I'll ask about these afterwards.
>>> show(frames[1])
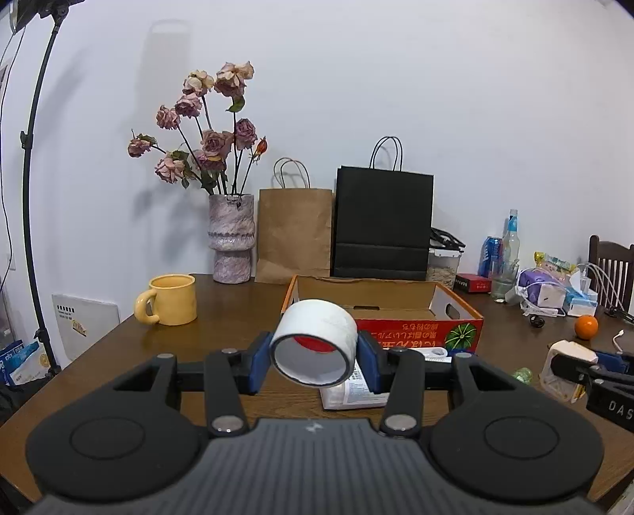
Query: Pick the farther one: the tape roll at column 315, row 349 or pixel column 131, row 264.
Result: pixel column 131, row 264
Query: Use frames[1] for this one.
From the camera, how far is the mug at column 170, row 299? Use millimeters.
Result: roughly 494 millimetres
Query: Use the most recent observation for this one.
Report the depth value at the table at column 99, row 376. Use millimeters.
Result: roughly 315 millimetres
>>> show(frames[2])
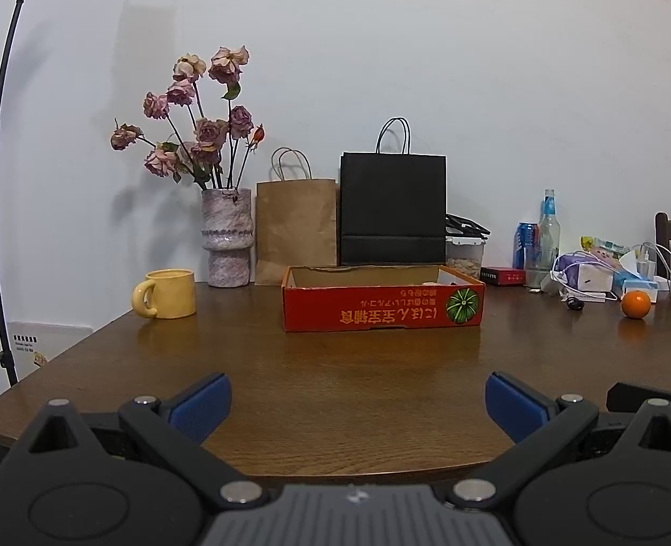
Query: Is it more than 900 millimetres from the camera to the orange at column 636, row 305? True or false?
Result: false
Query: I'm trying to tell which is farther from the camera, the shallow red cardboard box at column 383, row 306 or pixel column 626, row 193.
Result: pixel column 626, row 193
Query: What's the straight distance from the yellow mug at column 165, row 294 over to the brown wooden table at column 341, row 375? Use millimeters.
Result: roughly 385 millimetres
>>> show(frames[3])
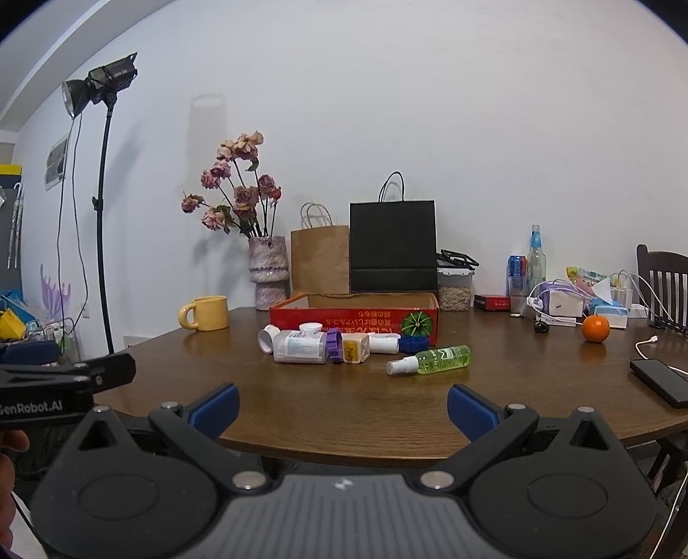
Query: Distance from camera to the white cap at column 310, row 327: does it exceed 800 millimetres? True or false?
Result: false
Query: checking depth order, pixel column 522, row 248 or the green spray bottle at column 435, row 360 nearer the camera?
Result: the green spray bottle at column 435, row 360
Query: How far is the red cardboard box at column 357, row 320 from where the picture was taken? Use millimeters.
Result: roughly 604 millimetres
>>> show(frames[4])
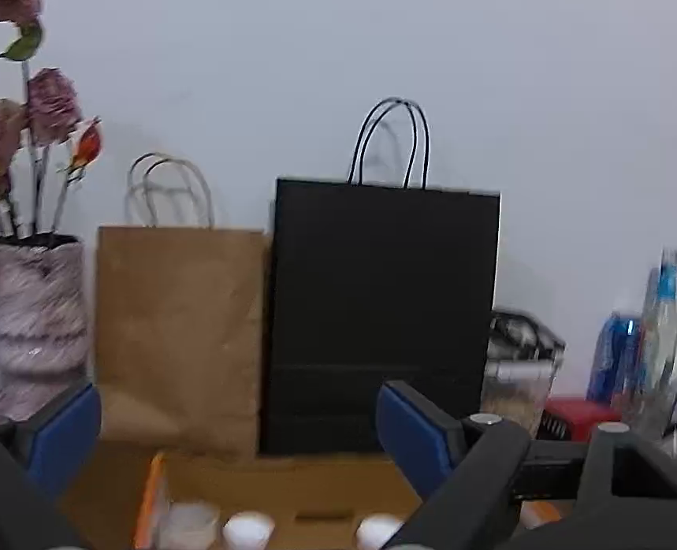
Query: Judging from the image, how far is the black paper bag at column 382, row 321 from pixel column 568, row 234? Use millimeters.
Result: roughly 332 millimetres
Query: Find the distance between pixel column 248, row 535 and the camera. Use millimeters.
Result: roughly 480 millimetres
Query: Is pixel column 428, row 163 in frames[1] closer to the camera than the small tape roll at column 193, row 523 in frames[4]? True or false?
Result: false
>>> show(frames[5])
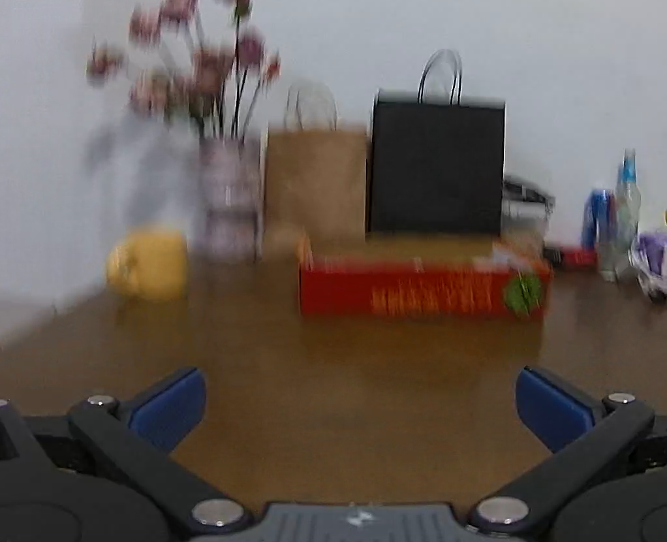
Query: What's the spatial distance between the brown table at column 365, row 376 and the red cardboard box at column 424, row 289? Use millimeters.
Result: roughly 184 millimetres
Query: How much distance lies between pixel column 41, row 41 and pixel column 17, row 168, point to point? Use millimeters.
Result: roughly 327 millimetres
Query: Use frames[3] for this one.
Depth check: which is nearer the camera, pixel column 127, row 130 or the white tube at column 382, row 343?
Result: the white tube at column 382, row 343
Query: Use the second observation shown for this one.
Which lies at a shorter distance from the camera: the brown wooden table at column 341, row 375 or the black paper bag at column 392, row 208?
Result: the brown wooden table
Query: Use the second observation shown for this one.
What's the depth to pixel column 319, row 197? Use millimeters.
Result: roughly 975 millimetres
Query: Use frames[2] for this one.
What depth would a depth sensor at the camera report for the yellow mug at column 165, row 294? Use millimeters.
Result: roughly 666 millimetres
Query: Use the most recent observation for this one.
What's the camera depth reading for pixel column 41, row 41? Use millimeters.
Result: roughly 964 millimetres
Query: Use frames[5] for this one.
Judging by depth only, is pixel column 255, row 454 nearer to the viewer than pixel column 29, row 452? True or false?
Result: false
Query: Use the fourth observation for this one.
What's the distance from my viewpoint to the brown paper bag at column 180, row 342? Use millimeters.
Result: roughly 665 millimetres
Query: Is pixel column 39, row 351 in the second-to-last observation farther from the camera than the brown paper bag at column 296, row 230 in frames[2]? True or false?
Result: false
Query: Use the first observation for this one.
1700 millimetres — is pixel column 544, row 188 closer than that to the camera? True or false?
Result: true
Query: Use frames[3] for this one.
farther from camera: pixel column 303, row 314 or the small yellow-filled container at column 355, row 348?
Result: pixel column 303, row 314
